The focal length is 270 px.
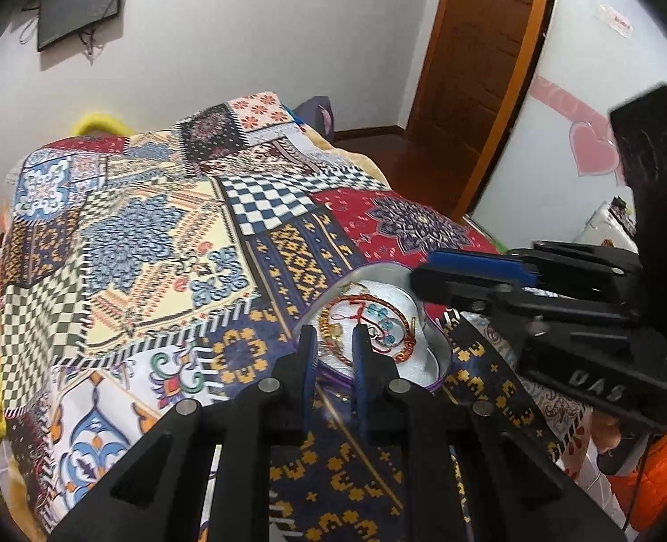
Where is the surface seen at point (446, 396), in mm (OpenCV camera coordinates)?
(76, 86, 160)

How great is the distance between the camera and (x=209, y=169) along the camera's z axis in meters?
0.455

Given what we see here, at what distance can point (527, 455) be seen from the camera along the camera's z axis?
0.141 feet

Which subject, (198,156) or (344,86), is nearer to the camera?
(198,156)

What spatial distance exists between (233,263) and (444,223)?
22.9 centimetres

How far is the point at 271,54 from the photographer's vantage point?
1.013m

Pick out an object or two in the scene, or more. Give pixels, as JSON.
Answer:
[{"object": "gold chain", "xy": [326, 331]}, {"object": "red cord bracelet", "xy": [372, 300]}]

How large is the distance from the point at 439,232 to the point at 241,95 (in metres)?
1.311

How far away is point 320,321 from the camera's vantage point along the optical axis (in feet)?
0.570

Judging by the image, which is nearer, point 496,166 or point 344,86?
point 496,166

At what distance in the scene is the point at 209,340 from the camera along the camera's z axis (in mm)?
182

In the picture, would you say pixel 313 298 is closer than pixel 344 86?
Yes

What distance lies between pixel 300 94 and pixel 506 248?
134.1 cm

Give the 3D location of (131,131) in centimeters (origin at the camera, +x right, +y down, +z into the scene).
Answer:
(-91.8, -62.2, 86.1)

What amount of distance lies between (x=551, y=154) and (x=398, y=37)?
1313 millimetres

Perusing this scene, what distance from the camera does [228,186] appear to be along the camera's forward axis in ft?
0.952

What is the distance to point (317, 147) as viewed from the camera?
0.556 meters

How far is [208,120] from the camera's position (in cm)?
53.4
